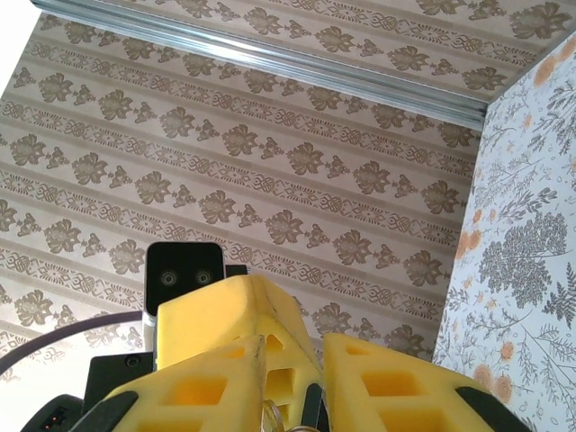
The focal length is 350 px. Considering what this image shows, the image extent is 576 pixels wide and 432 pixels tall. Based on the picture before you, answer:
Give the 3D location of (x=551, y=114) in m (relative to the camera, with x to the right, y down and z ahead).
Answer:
(0.314, -0.122, 0.419)

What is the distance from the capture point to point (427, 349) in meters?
0.631

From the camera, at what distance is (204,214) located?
0.683m

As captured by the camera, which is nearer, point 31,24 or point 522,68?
point 522,68

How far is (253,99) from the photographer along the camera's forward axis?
28.28 inches

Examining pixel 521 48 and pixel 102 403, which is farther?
pixel 521 48

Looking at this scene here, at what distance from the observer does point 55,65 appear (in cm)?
73.5

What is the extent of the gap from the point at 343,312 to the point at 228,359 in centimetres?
60.0

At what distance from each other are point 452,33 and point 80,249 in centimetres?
75.4

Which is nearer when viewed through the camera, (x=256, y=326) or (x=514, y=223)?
(x=256, y=326)

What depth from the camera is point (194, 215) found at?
68.3 cm

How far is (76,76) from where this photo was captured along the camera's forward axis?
731 millimetres

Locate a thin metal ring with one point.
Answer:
(272, 419)

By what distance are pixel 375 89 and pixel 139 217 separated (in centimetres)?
53.0

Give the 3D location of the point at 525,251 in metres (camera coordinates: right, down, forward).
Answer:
(0.266, 0.041, 0.394)

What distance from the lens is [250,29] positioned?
2.201ft

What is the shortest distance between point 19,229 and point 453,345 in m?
0.796

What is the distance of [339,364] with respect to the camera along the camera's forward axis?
7.3cm
